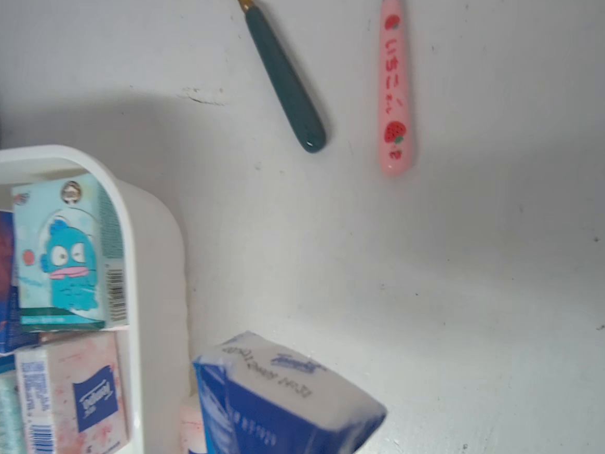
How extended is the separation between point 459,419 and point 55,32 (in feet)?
1.08

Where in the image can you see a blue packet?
(282, 417)

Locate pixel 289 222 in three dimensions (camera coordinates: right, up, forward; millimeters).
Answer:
(-8, 1, 201)

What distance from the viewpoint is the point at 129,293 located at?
0.496ft

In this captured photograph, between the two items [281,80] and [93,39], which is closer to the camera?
[281,80]

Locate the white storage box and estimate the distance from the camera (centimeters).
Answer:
[142, 379], 15.0 centimeters

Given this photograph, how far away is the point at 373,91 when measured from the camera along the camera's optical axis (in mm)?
194

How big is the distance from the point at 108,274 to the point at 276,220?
0.10 m

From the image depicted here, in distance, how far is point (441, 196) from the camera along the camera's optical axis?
18.2 cm

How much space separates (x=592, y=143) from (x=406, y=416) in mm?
143

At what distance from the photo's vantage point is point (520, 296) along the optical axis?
6.81 inches

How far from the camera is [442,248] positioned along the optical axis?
0.18 m

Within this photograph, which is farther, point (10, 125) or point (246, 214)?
point (10, 125)

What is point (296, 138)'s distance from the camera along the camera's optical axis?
202mm

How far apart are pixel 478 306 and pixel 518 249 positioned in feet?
0.10

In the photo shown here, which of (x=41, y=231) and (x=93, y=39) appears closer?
(x=41, y=231)

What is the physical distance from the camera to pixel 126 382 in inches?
8.15

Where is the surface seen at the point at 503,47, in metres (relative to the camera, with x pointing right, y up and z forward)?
(0.089, 0.074, 0.180)

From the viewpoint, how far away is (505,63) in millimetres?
180
